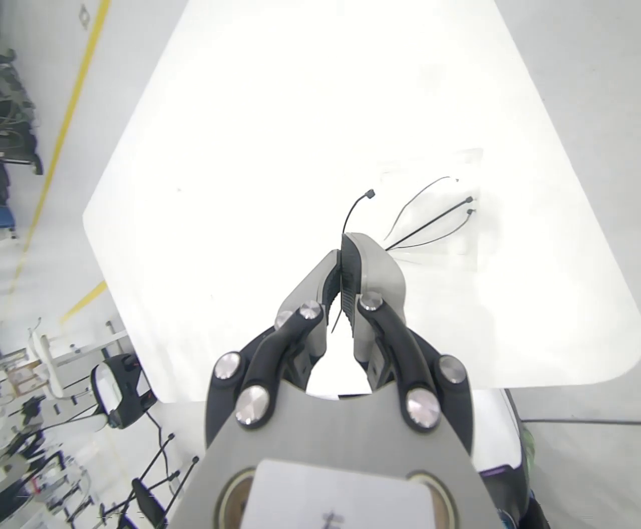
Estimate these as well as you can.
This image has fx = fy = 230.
Find a white table. Give the pixel, then the depth in centimeters.
<251, 124>, 30.7 cm

